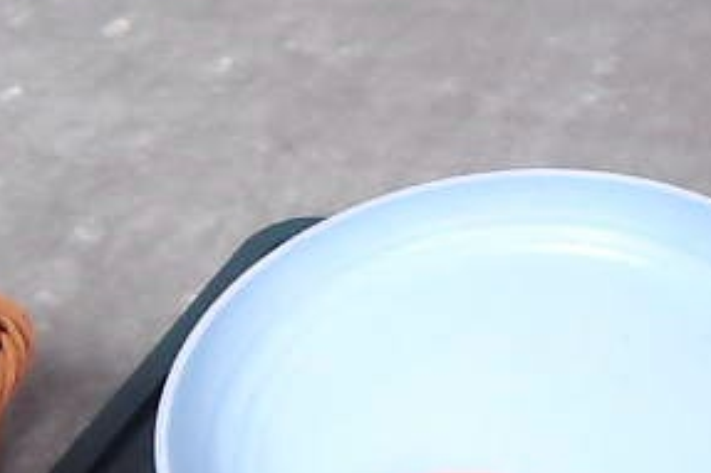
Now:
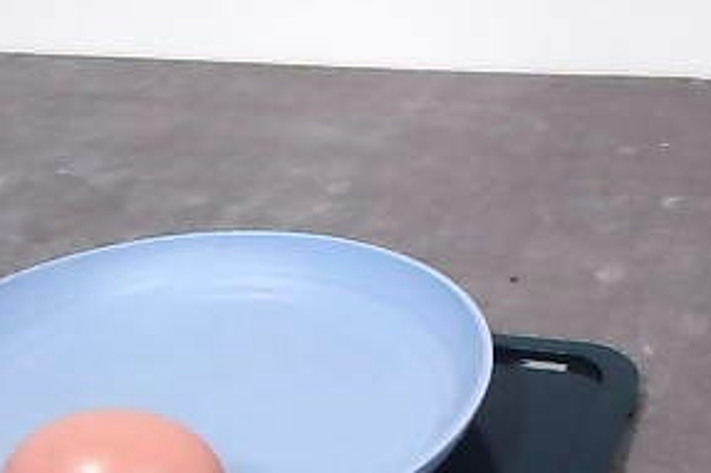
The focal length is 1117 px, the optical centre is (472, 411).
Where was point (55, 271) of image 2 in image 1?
[336, 229]
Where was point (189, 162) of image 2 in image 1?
[429, 29]
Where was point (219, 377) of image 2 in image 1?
[526, 362]
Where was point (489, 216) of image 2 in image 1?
out of view
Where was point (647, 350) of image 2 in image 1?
out of view
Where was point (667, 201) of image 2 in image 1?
out of view
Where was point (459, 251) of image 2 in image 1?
out of view
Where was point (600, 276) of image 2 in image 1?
out of view
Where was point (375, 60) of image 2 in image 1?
out of view
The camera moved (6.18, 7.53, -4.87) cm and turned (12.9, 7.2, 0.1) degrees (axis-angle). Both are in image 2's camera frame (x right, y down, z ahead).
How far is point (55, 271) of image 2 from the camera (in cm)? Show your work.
Same point in image 1: (336, 229)
Lens distortion: small
Without the rotation = (336, 229) rotated by (-12.9, -7.2, -0.1) degrees = (192, 482)
Parallax in y = 482 − 271 = 211 px
Pixels from centre = 482 − 411 = 71 px
Depth = (focal length × move down − pixels from centre × move ahead) / parallax = (1117 × 7.53 − 71 × (-4.87)) / 211 = (8411.01 − (-345.77)) / 211 = 8756.78 / 211 = 41.5 cm
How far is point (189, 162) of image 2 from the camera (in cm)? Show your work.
Same point in image 1: (429, 29)
Lens distortion: small
Without the rotation = (429, 29) rotated by (-12.9, -7.2, -0.1) degrees = (292, 292)
Parallax in y = 292 − 162 = 130 px
Pixels from centre = 292 − 411 = -119 px
Depth = (focal length × move down − pixels from centre × move ahead) / parallax = (1117 × 7.53 − (-119) × (-4.87)) / 130 = (8411.01 − 579.53) / 130 = 7831.48 / 130 = 60.2 cm
